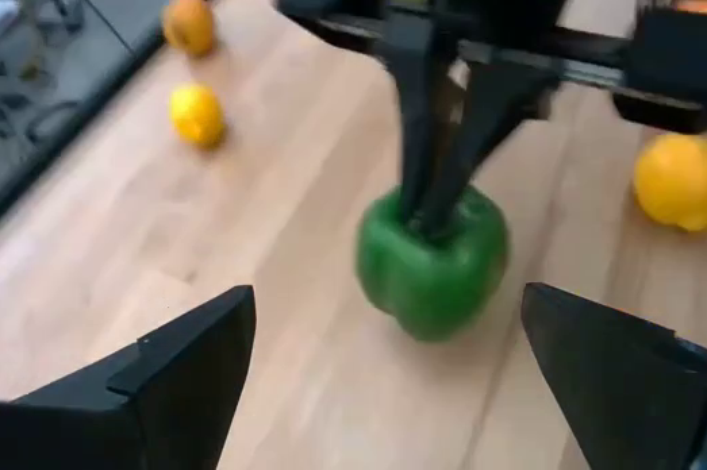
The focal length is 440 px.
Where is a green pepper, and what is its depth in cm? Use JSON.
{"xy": [430, 280], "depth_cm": 20.4}
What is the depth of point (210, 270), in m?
0.360
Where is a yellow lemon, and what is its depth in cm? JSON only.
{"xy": [686, 185], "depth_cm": 26.1}
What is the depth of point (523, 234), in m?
0.316
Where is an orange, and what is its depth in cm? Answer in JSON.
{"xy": [187, 16], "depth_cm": 49.7}
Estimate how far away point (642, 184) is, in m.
0.282
